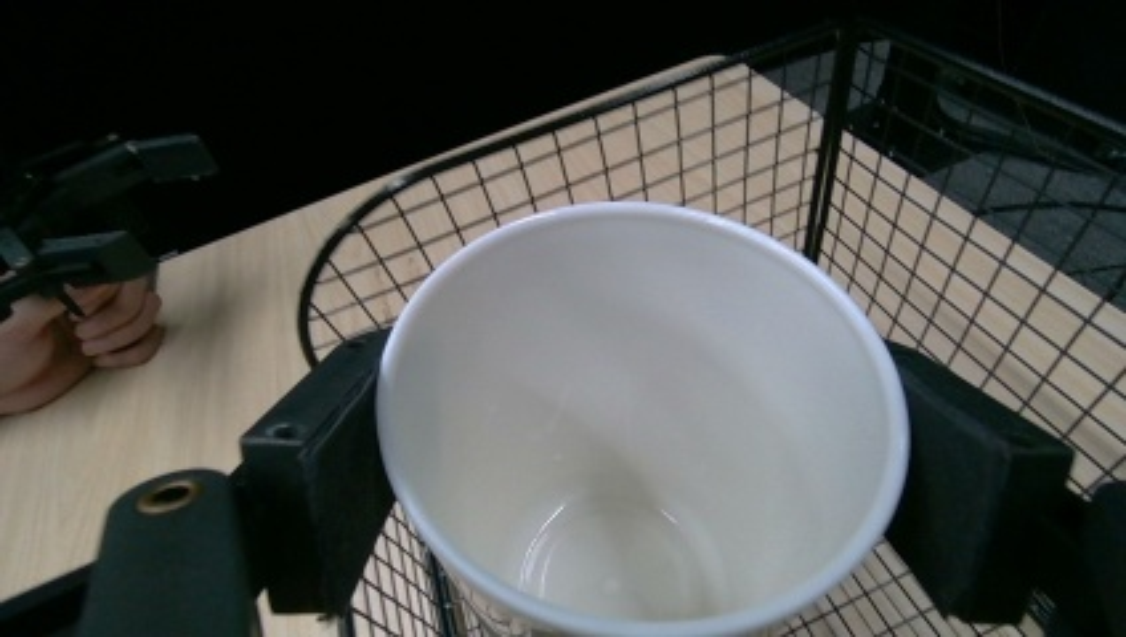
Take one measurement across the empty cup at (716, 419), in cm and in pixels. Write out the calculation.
Real size ≈ 6.4 cm
Edges: (378, 419), (906, 419)
Size in the image = 906 - 378 = 528 px
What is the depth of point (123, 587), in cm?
4.6
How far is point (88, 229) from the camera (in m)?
0.34
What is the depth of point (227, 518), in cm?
5.4
